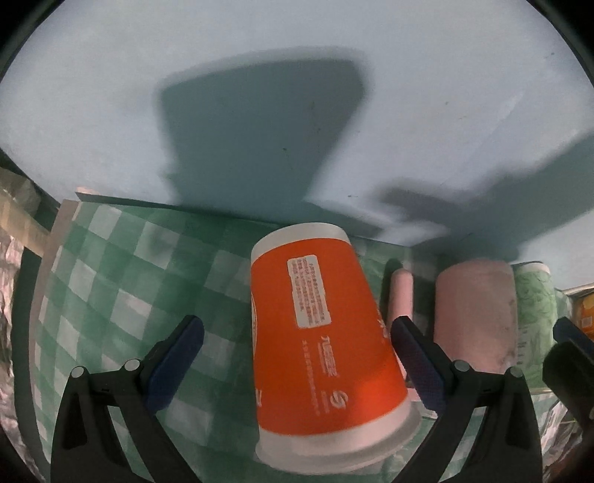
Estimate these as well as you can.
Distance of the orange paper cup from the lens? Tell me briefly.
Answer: The orange paper cup is at a depth of 7.9 cm.
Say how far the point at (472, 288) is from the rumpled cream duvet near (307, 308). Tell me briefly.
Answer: There isn't a rumpled cream duvet in this view.
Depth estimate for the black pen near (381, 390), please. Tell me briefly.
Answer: No black pen in view, so I can't say.
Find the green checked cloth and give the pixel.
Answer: (111, 290)
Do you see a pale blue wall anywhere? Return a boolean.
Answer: true
